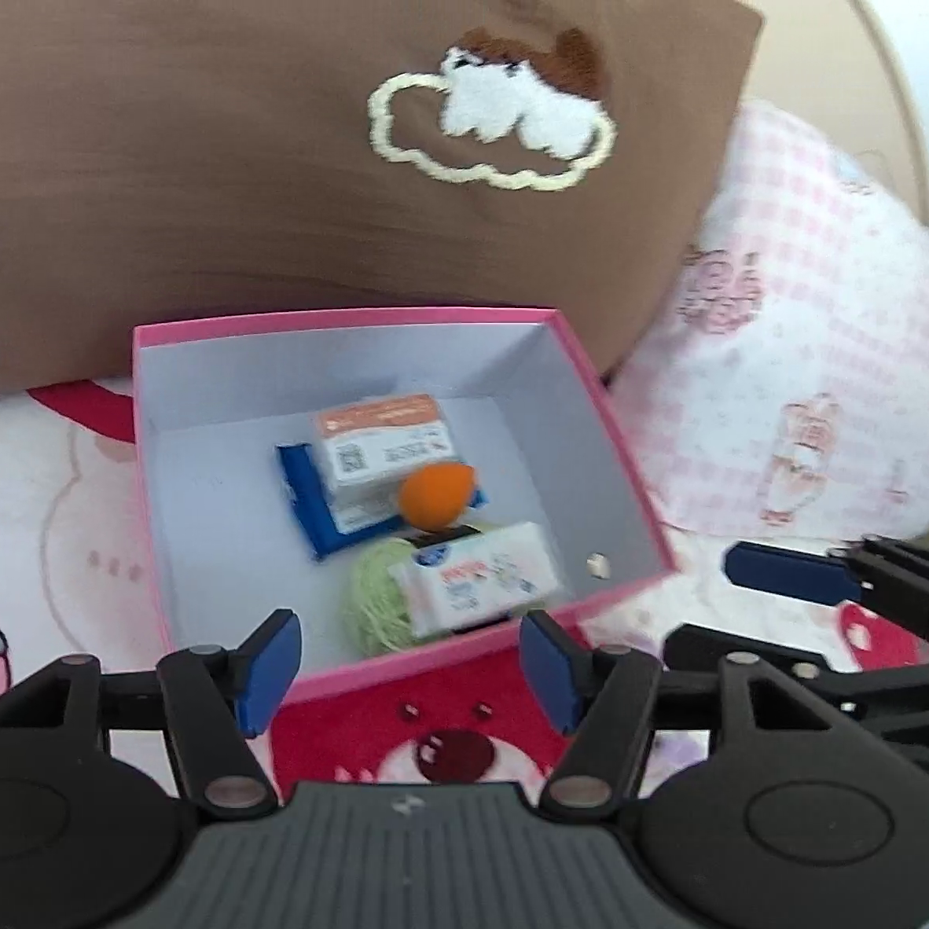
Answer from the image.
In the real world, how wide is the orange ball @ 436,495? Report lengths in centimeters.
4.6

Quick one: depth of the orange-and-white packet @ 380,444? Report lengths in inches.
14.4

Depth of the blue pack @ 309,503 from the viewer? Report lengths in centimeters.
37.1

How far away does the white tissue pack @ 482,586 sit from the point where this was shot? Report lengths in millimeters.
300

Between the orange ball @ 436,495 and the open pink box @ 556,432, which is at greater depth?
open pink box

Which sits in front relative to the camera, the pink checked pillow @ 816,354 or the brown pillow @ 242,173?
brown pillow

